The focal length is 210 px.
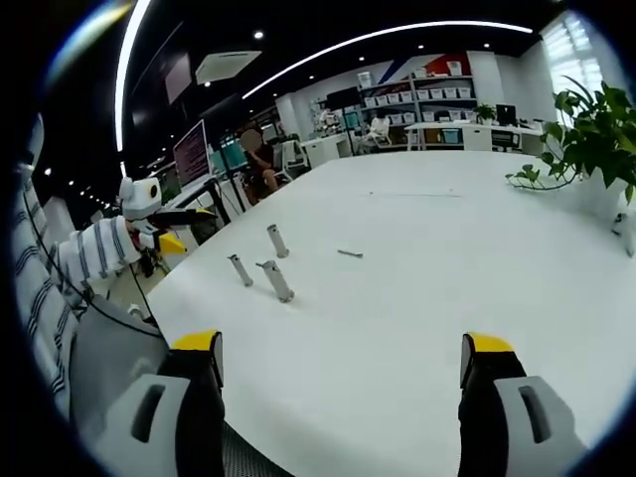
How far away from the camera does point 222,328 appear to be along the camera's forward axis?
275 millimetres

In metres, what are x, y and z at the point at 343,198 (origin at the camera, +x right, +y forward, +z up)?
(0.032, 0.593, 0.128)

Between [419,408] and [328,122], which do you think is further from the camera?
[328,122]

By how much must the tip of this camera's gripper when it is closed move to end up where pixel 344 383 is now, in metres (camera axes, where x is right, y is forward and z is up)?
(0.008, 0.049, -0.077)

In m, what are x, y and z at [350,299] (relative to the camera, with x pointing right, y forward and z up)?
(0.024, 0.270, -0.075)

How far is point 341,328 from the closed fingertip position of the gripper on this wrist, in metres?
0.12

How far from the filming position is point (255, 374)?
0.20 metres

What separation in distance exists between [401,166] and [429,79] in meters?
4.79

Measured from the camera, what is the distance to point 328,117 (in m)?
4.11

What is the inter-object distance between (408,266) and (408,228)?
111 mm

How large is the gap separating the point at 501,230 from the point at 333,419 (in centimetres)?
38.5

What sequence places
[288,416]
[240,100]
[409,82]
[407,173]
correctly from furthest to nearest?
[409,82] > [240,100] > [407,173] > [288,416]

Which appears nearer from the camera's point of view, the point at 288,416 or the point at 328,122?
the point at 288,416

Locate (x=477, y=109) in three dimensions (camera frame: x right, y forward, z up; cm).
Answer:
(212.6, 205.0, 194.8)

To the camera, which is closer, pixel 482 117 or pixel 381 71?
pixel 482 117

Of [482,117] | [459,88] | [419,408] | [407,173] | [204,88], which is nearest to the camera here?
[419,408]

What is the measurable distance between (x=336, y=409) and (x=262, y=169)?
2455mm

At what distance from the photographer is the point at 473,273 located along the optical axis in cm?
23.9

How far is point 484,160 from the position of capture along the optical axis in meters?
0.63

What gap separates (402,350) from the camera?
0.19 metres

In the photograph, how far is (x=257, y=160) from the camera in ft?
7.09

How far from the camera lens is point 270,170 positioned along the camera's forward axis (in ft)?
7.44

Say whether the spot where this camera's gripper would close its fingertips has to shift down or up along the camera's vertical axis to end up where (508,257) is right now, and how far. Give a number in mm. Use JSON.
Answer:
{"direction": "up", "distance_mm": 39}

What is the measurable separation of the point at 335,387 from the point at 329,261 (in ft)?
0.70

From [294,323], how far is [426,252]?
0.22 meters

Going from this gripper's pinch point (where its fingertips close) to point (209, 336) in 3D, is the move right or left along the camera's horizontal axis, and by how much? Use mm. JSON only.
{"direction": "left", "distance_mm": 68}

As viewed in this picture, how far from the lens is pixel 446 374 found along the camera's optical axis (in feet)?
0.49
